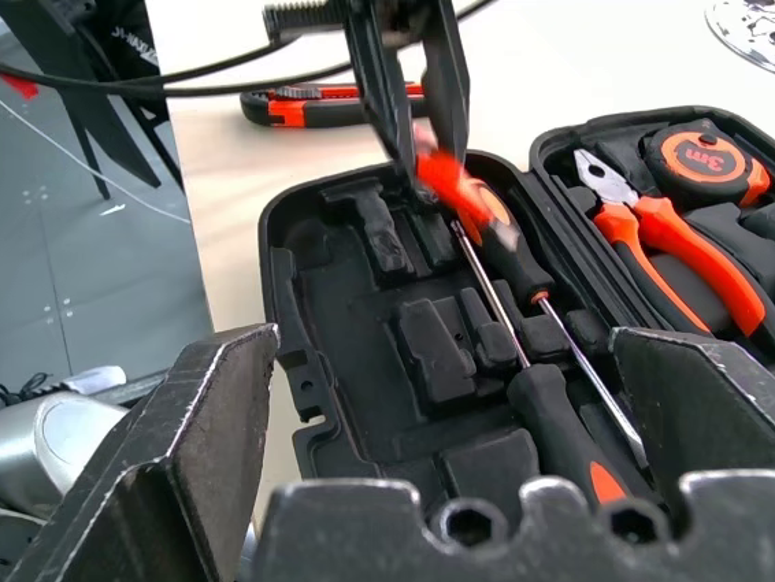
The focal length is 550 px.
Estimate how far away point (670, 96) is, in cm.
38.7
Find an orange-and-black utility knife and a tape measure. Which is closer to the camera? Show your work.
Orange-and-black utility knife: at (304, 106), depth ≈ 35.9 cm
Tape measure: at (697, 165), depth ≈ 29.3 cm
Depths: 29.3 < 35.9
Closer to the camera: tape measure
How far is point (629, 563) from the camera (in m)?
0.04
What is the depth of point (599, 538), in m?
0.05
